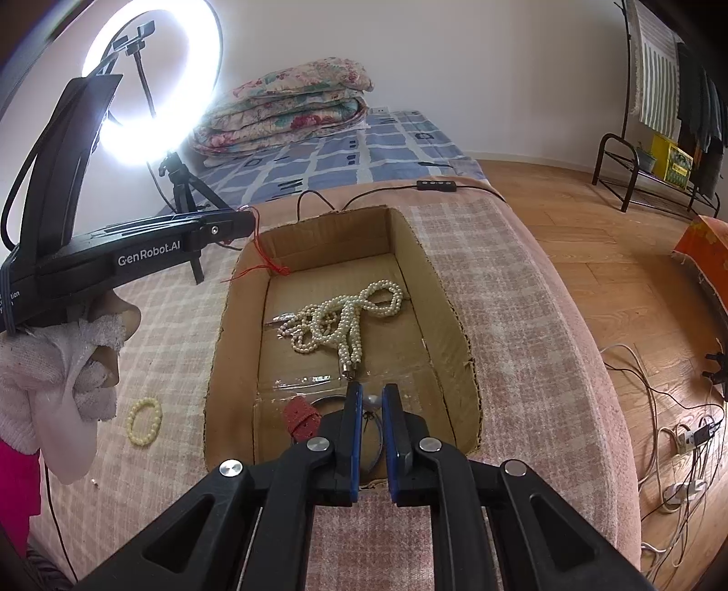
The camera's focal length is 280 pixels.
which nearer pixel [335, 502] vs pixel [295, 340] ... Pixel [335, 502]
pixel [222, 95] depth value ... 709mm
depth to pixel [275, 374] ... 239mm
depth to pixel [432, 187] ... 434mm
